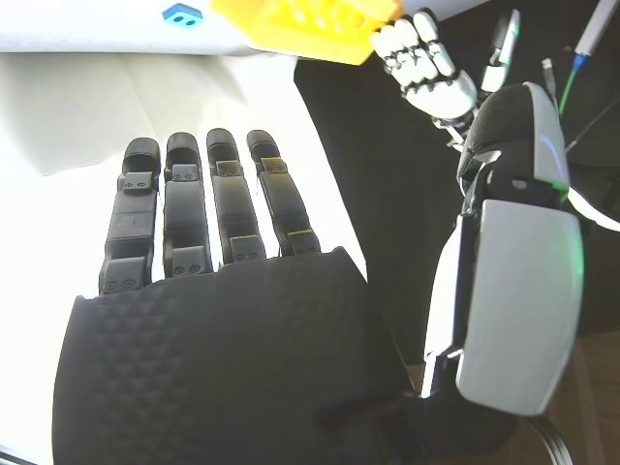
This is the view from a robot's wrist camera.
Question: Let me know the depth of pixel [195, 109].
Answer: 505 millimeters

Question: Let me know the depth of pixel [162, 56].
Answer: 469 millimeters

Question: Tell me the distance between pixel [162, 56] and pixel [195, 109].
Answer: 90 millimeters

